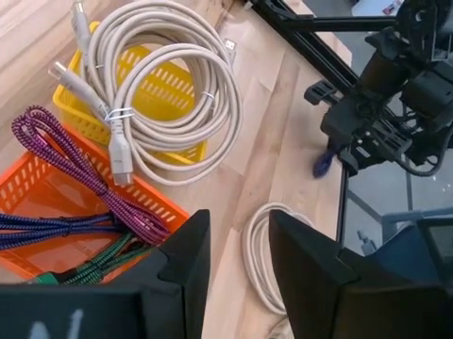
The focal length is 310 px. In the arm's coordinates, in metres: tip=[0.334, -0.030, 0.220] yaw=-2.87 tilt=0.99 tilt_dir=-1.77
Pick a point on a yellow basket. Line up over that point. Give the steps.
Yellow basket: pixel (159, 89)
Spot straight below the gripper: (86, 292)
Gap right in the picture ≈ 0.034 m
Gap up in the picture ≈ 0.231 m
Picture right, in the arm's axes = (cos(yaw), sin(yaw)) = (cos(-2.87), sin(-2.87)) = (-0.963, -0.268)
Picture up, in the arm's axes = (-sin(yaw), cos(yaw)) = (0.268, -0.963)
Move = gap right * picture right + gap up * picture up = 0.034 * (-0.963, -0.268) + 0.231 * (0.268, -0.963) = (0.029, -0.232) m
Goal = tip + move = (0.334, -0.030) + (0.029, -0.232) = (0.363, -0.262) m
Distance to move = sqrt(0.029^2 + (-0.232)^2) = 0.234 m
Lined up before the move (within 0.02 m)? 0.234 >= 0.02, so no
